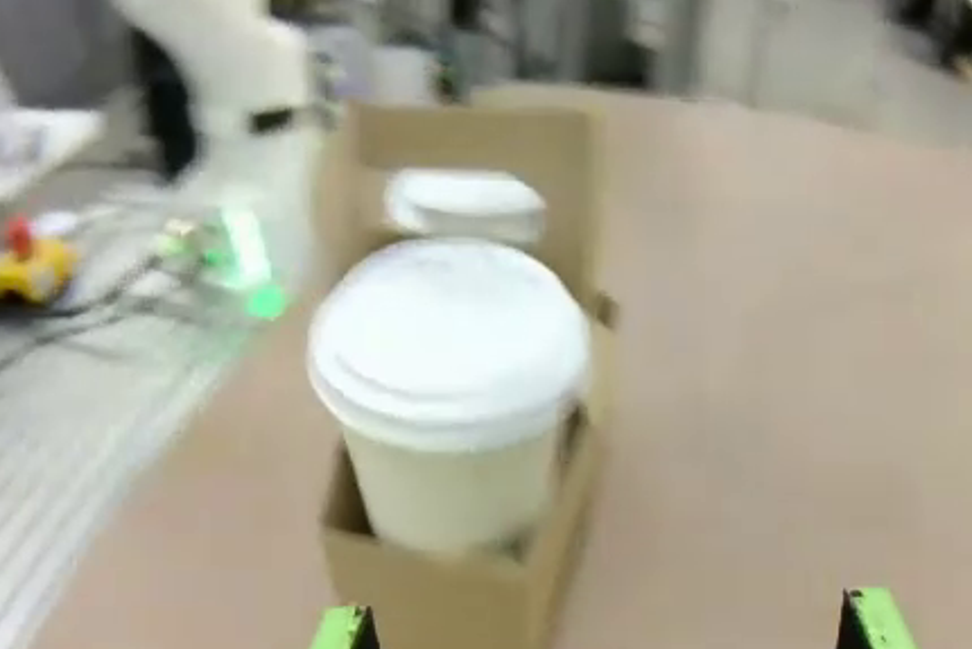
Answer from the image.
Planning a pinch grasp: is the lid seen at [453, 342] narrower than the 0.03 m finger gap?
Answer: no
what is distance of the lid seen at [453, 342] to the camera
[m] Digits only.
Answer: 0.24
